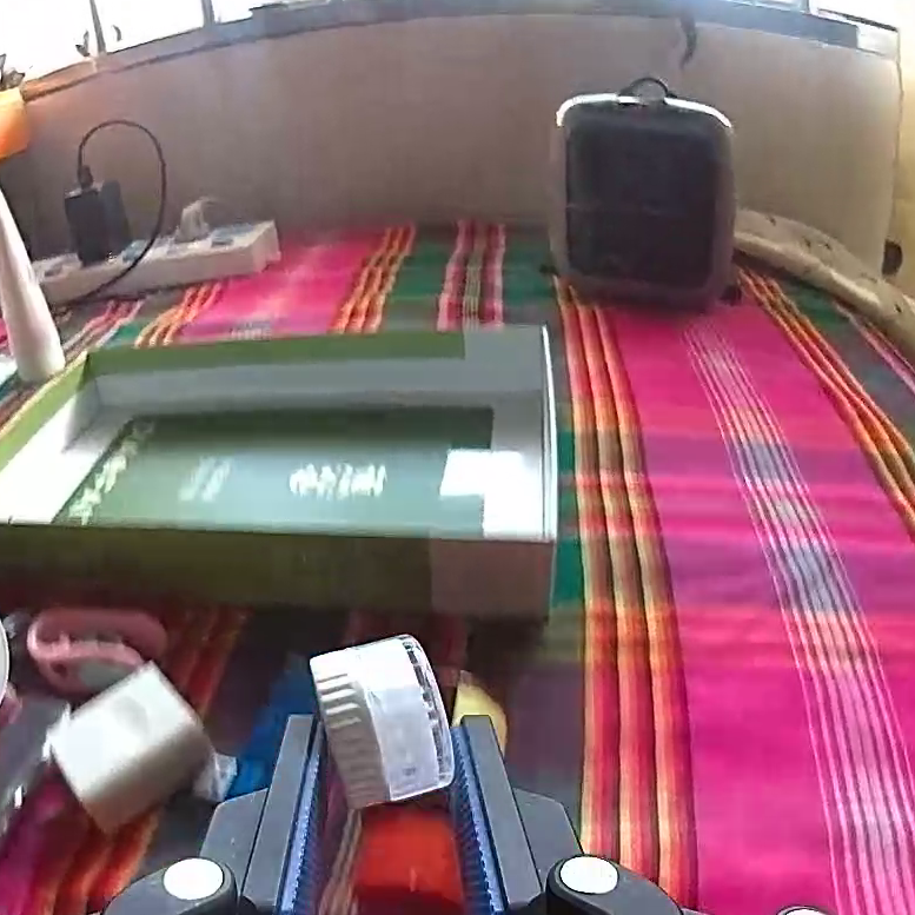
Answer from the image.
Question: Can u tell how long the white ribbed cap at <386, 721> is
In cm, please.
Answer: About 2.6 centimetres

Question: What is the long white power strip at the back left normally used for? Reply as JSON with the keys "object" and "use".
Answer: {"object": "power strip", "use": "supplying electricity to several plugged-in devices"}

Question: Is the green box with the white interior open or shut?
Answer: The green box is open, with its inside showing.

Question: Looking at the picture, what's the actual width of the white ribbed cap at <386, 721> (cm)?
Answer: About 1.9 centimetres

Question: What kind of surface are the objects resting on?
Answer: They are resting on a brightly coloured, striped woven cloth.

